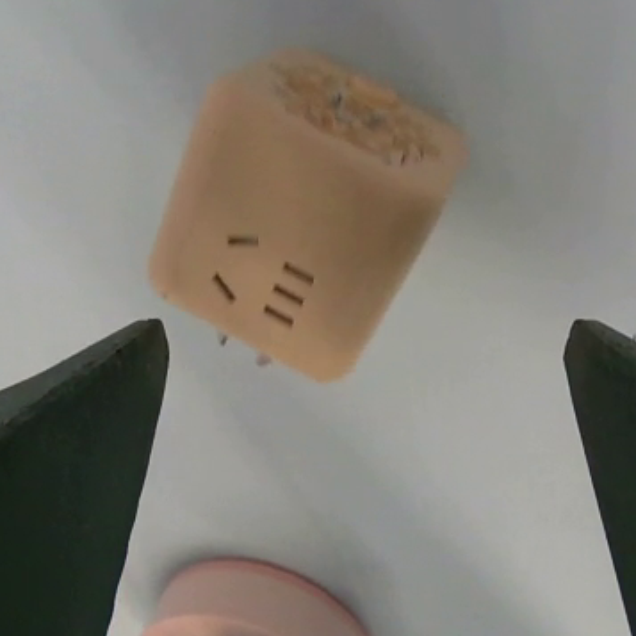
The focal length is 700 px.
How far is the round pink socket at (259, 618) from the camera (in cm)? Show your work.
Physical span ≈ 8.0 cm
Edges: (151, 624), (350, 613)
Span in the image = √((350 − 151)² + (624 − 613)²) = 199 px
Depth = focal length × physical span ÷ span in the image = 700 × 8.0 ÷ 199 = 28.1 cm
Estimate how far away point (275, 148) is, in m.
0.140
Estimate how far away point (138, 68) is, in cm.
20.7
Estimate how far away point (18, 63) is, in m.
0.216
